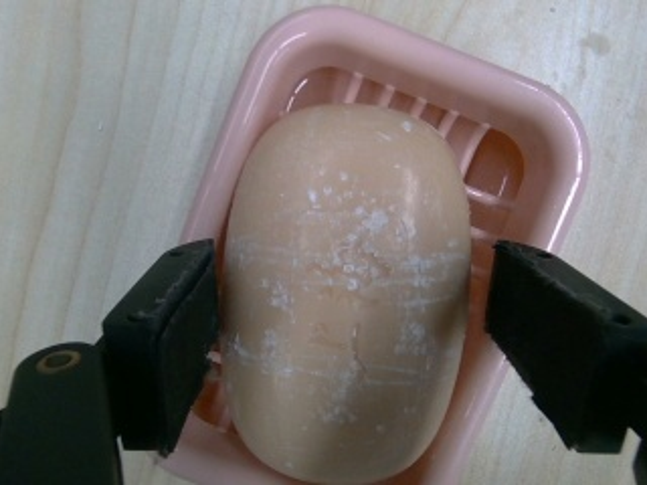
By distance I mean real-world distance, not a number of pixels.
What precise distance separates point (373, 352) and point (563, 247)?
0.087 metres

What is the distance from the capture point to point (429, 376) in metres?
0.083

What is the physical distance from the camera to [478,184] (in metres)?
0.121

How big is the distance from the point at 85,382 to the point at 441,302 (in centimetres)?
5.9

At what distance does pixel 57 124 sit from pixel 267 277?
3.85 inches

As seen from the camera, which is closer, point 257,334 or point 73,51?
point 257,334

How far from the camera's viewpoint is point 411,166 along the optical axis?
0.079 meters

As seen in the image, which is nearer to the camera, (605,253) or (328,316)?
(328,316)

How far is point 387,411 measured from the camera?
82mm

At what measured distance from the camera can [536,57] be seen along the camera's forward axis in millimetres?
130

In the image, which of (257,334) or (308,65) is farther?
(308,65)

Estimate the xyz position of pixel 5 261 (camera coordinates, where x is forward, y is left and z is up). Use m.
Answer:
(0.137, 0.101, -0.006)

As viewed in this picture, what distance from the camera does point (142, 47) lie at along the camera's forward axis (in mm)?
130

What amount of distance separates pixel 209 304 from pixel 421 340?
41mm

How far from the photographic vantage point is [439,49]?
10.4cm

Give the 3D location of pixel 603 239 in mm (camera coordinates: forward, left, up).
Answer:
(135, -86, 1)

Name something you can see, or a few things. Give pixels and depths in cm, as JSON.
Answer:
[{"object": "pink ribbed soap dish", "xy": [536, 132], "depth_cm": 10.4}]

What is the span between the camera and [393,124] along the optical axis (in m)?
0.083
